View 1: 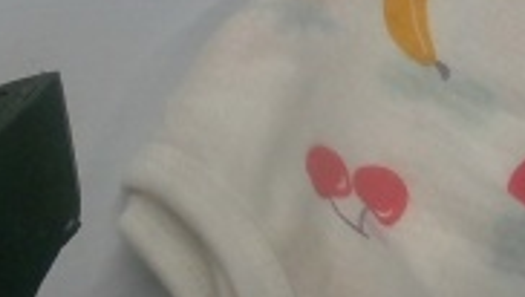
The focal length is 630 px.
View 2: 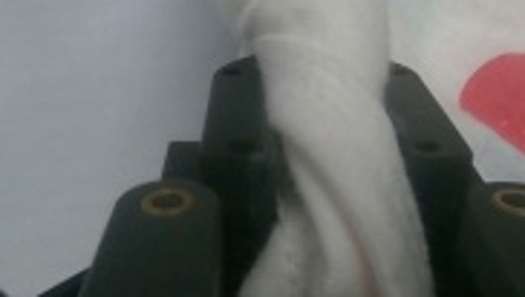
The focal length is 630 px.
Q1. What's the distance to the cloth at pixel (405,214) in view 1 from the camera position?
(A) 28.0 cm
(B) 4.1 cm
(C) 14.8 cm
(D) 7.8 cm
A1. C

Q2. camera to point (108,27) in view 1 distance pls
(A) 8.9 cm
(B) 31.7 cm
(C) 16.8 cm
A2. C

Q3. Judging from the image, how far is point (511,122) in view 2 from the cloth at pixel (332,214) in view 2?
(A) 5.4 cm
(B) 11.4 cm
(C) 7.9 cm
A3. A

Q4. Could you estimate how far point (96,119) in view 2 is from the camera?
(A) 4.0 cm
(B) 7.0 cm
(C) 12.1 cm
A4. C

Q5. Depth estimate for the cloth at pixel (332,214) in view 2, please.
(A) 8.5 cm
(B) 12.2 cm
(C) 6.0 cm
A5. A

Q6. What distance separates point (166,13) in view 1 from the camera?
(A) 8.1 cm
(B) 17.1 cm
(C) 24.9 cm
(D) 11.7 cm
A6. B

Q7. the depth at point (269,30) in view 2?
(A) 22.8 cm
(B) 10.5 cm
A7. B

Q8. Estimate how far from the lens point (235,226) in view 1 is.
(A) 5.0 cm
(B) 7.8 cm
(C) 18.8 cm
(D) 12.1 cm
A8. D

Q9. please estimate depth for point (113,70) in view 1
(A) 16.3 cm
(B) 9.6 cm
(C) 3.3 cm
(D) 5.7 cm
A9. A

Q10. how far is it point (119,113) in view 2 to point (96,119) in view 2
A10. 0.4 cm

